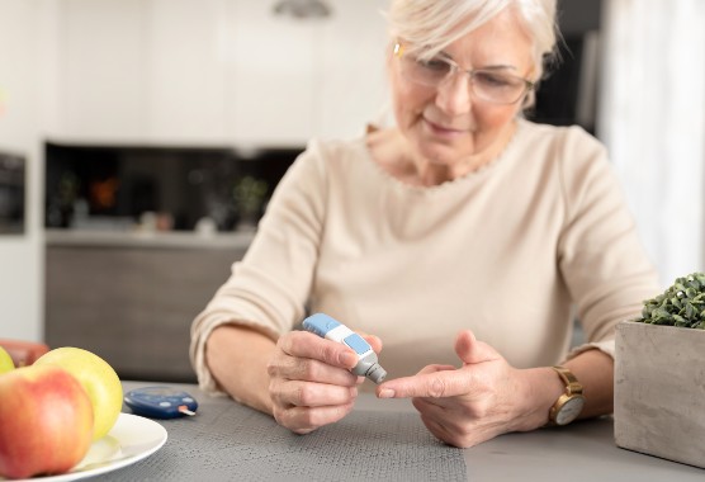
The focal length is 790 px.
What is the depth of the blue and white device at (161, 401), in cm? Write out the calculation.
Edge pixels: (124, 400), (198, 405)
Real size ≈ 9.1 cm
Size in the image = sqrt((198 - 124)^2 + (405 - 400)^2) = 74 px
Distance from the camera = focal length * real size / size in the image = 790 * 9.1 / 74 = 97.1 cm
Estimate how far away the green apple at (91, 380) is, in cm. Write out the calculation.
Edge pixels: (50, 350), (111, 428)
Real size ≈ 9.4 cm
Size in the image = sqrt((111 - 50)^2 + (428 - 350)^2) = 99 px
Distance from the camera = focal length * real size / size in the image = 790 * 9.4 / 99 = 75.0 cm
